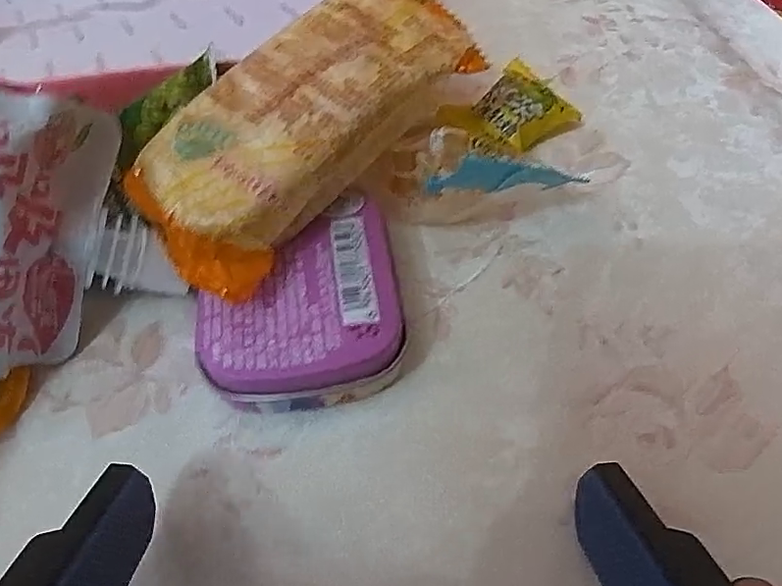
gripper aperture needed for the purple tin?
around 46 mm
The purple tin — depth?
around 126 mm
